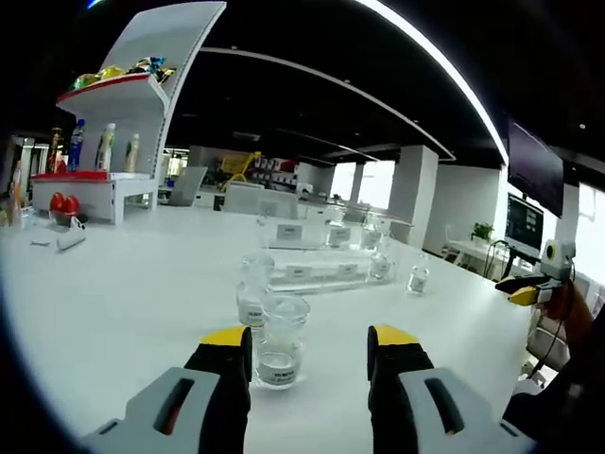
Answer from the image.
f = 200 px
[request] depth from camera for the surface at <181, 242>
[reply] 0.45 meters
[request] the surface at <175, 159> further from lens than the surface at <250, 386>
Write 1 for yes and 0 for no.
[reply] 1
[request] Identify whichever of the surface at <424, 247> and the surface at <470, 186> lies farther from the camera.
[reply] the surface at <424, 247>
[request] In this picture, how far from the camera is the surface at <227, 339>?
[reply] 0.09 meters
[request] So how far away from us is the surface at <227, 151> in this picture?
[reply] 5.05 meters
